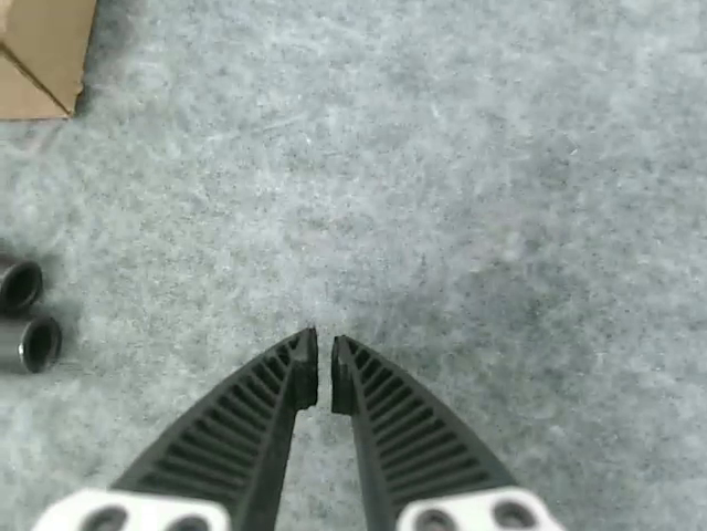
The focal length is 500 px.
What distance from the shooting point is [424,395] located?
10.4 centimetres

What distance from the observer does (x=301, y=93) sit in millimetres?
191

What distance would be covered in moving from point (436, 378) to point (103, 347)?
10.7 centimetres

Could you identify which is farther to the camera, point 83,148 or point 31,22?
point 83,148

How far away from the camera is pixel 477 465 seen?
0.087m

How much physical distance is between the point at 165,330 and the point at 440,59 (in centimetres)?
14.2

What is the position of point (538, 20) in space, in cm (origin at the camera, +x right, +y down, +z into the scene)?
(7.0, -9.8, 19.9)

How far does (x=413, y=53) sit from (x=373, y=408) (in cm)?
14.6

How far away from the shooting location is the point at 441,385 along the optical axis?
0.500 feet

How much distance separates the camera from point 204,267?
16.8 centimetres

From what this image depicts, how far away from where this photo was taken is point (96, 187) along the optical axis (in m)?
0.181

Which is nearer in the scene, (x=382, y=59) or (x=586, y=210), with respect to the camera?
(x=586, y=210)

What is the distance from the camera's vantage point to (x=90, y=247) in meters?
0.173

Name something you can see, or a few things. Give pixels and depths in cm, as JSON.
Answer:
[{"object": "box", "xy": [44, 55], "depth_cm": 16.6}]

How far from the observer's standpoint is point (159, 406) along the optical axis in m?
0.154

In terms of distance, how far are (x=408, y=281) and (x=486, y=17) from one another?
0.382ft

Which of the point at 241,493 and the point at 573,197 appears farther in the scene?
the point at 573,197

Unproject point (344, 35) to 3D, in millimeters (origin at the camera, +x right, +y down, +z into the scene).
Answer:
(-8, -92, 200)
